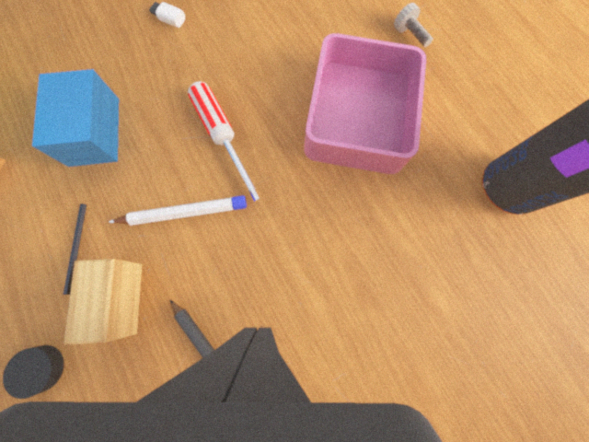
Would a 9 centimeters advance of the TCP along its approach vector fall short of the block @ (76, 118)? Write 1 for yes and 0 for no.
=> 0
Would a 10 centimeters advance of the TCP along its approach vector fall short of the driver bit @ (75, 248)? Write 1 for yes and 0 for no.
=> 0
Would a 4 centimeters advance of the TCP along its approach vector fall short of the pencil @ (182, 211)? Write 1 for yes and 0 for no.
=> 1
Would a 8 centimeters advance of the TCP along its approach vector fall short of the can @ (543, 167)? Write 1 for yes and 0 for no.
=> 0
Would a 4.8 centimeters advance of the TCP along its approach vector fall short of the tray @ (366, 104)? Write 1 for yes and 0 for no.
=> 1
